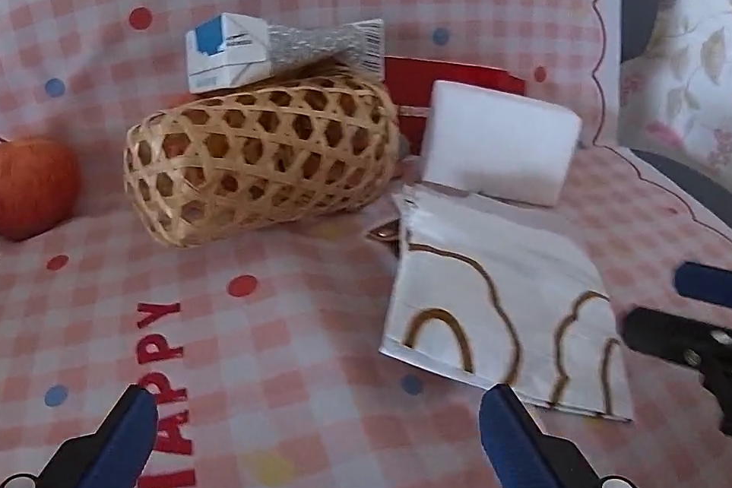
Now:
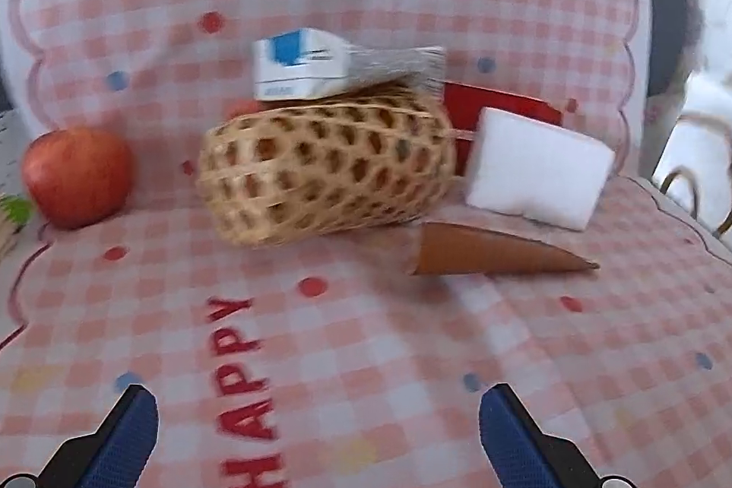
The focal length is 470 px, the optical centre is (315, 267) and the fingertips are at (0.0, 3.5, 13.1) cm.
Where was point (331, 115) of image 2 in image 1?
[252, 102]
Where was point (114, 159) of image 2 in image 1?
[56, 167]
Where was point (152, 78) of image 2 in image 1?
[89, 81]
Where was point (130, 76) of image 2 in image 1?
[67, 81]
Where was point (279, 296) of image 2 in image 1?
[207, 298]
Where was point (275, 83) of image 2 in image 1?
[203, 74]
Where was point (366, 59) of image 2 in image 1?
[290, 39]
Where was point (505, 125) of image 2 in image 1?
[457, 98]
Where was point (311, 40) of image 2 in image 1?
[228, 25]
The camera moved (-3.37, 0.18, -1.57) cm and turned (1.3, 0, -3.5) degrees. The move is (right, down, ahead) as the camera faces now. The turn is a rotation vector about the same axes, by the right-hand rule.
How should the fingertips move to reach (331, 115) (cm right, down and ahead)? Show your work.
Same point in image 1: (252, 102)
Lens distortion: small
Without the rotation = (252, 102) rotated by (-1.3, 0, 3.5) degrees = (262, 110)
Shift in x = 262 − 331 = -69 px
Pixels from centre = 262 − 315 = -53 px
Depth = (focal length × move right − pixels from centre × move ahead) / shift = (470 × (-3.37) − (-53) × (-1.57)) / (-69) = (-1583.9 − 83.21) / (-69) = -1667.11 / (-69) = 24.2 cm
Right of the camera ≈ 0.8 cm
Down from the camera ≈ -8.1 cm
From the fingertips = (right, down, depth) − fingertips = (0.8, -8.1, 24.2) − (0.0, 3.5, 13.1) = (0.8, -11.6, 11.1) cm
Is that point where the fingertips would close? no
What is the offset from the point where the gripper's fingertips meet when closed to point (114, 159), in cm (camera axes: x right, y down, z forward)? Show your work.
Same point in image 1: (56, 167)
Lens distortion: too large to triangulate
Depth by eye ≈ 29.1 cm
Right of the camera ≈ -13.6 cm
Down from the camera ≈ -7.3 cm
From the fingertips = (right, down, depth) − fingertips = (-13.6, -7.3, 29.1) − (0.0, 3.5, 13.1) = (-13.6, -10.8, 16.0) cm
Is that point where the fingertips would close? no
